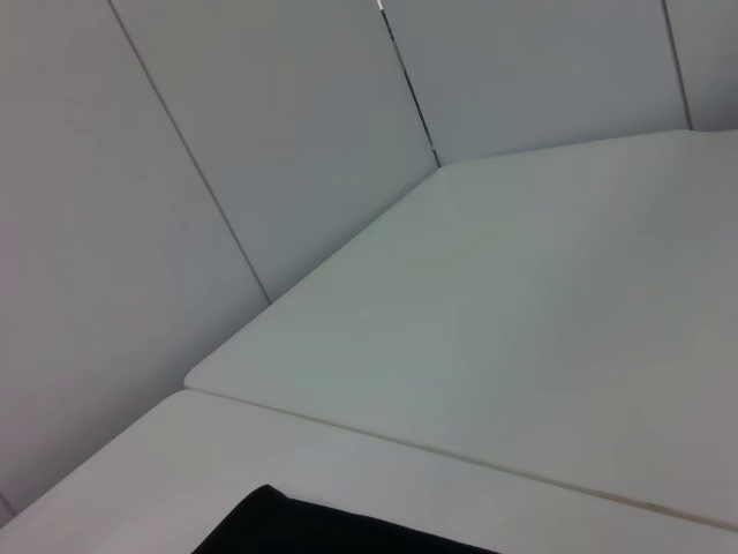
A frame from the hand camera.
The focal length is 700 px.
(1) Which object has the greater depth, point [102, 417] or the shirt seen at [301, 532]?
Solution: point [102, 417]
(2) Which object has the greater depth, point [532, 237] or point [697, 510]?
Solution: point [532, 237]
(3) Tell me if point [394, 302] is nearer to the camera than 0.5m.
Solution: no
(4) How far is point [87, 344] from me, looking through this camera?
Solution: 0.830m
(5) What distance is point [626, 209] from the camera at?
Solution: 0.772m
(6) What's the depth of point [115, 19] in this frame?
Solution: 0.818m
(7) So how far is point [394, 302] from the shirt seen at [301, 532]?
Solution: 0.338m
